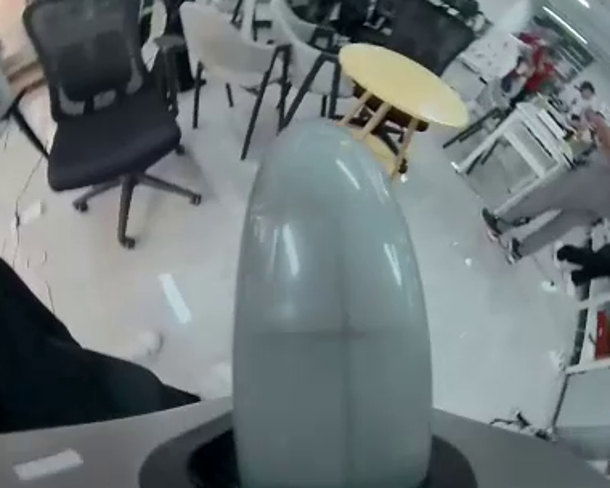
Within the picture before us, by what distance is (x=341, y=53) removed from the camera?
33.04 inches

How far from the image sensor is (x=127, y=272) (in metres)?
0.947

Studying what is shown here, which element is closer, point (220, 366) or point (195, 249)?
point (220, 366)

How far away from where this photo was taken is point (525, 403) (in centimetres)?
100.6

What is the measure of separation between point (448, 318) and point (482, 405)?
1.774 ft

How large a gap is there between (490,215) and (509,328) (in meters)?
0.895

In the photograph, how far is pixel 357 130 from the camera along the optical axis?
1.317 metres

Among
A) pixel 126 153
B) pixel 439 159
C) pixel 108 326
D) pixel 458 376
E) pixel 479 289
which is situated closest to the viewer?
pixel 126 153

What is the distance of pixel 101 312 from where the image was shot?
0.839 metres

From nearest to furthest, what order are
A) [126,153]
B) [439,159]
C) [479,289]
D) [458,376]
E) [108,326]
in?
1. [126,153]
2. [108,326]
3. [458,376]
4. [479,289]
5. [439,159]

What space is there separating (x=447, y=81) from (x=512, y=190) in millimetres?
1867

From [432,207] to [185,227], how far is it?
1543 mm

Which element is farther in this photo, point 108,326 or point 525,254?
point 525,254

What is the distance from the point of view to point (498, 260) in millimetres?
1518

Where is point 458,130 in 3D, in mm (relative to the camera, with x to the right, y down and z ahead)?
(1684, -1306, 2339)

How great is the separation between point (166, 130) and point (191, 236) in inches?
19.37

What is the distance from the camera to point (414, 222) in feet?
4.802

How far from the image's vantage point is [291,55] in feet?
3.387

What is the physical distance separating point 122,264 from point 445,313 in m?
1.655

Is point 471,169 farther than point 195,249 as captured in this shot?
Yes

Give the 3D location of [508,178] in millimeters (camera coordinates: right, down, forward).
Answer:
(2246, -788, 2205)

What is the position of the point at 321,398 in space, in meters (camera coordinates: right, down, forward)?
(0.004, 0.034, 0.047)

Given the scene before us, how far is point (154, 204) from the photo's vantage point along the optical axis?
1132 millimetres
